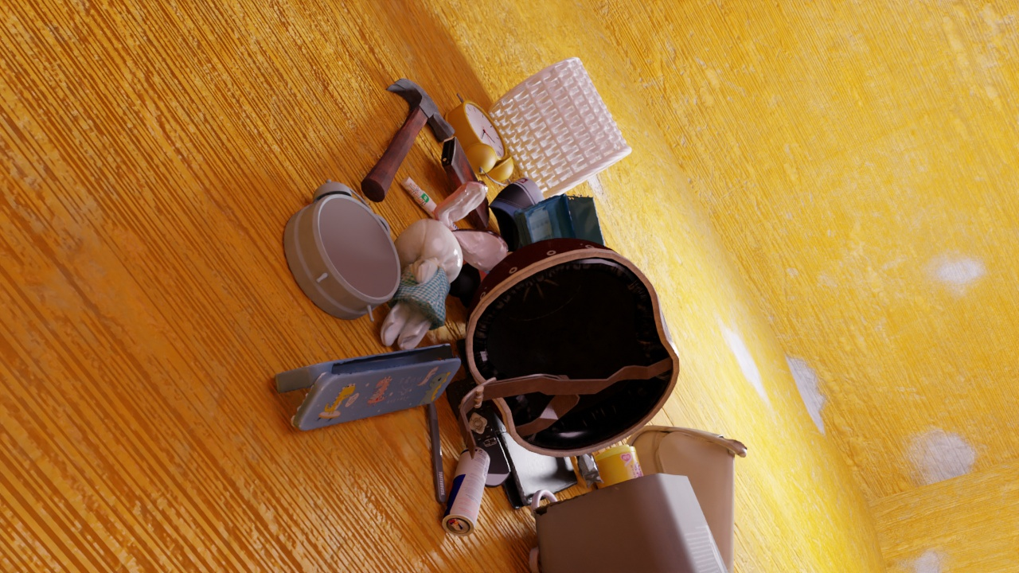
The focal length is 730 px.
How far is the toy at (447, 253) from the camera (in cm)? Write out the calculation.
Opposite edges: (482, 183), (384, 345)
Physical size ≈ 21.1 cm
Size in the image = √((482 − 384)² + (345 − 183)²) = 189 px
Depth = focal length × physical size ÷ size in the image = 730 × 21.1 ÷ 189 = 81.5 cm
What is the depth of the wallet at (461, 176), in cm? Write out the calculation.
Opposite edges: (444, 141), (487, 229)
Physical size ≈ 13.9 cm
Size in the image = √((487 − 444)² + (229 − 141)²) = 98 px
Depth = focal length × physical size ÷ size in the image = 730 × 13.9 ÷ 98 = 103.5 cm
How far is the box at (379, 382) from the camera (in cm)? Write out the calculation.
Opposite edges: (278, 391), (454, 353)
Physical size ≈ 16.6 cm
Size in the image = √((454 − 278)² + (391 − 353)²) = 180 px
Depth = focal length × physical size ÷ size in the image = 730 × 16.6 ÷ 180 = 67.3 cm
